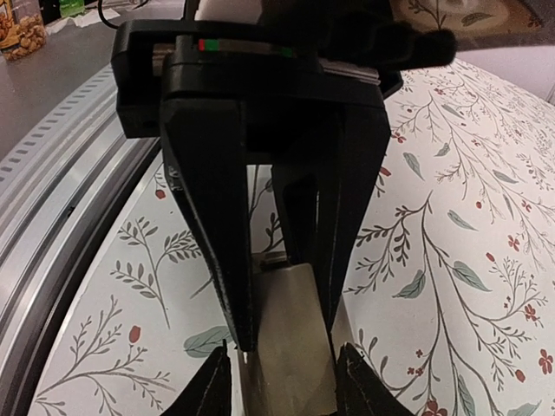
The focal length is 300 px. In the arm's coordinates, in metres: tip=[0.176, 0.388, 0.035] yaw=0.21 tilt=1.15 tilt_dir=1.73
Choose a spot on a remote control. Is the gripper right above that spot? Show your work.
Remote control: pixel (290, 347)
Where the gripper would land: (282, 357)
Error right in the picture ≈ 0.002 m
Error up in the picture ≈ 0.003 m
Picture right, in the arm's axes = (cos(yaw), sin(yaw)) = (cos(0.21), sin(0.21)) = (0.978, 0.208)
Picture up, in the arm's axes = (-sin(yaw), cos(yaw)) = (-0.208, 0.978)
Move = error right · picture right + error up · picture up = 0.002 · (0.978, 0.208) + 0.003 · (-0.208, 0.978) = (0.001, 0.003) m
Goal = tip + move = (0.176, 0.388) + (0.001, 0.003) = (0.177, 0.391) m
Length of the move = √(0.001² + 0.003²) = 0.003 m
Lined up (within 0.02 m)? 0.003 < 0.02, so yes
